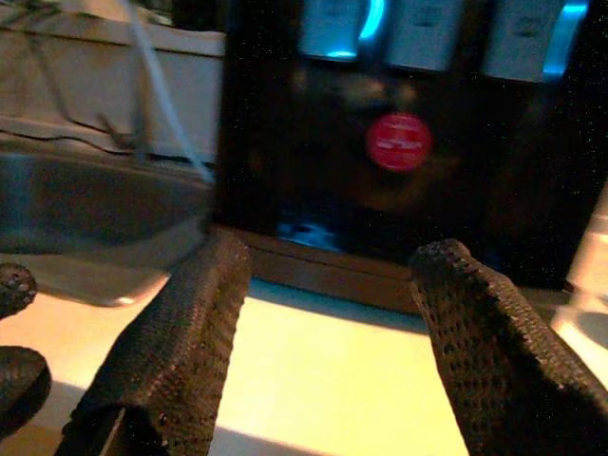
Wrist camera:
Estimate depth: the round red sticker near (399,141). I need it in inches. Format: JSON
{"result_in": 12.0}
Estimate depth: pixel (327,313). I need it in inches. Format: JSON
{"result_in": 11.5}
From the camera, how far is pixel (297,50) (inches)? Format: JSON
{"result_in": 11.4}
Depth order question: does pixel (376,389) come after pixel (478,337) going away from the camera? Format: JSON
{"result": true}
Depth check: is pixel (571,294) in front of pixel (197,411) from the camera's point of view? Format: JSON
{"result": false}
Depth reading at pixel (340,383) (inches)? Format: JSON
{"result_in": 8.9}
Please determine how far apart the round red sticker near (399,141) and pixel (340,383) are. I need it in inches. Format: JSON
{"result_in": 7.3}
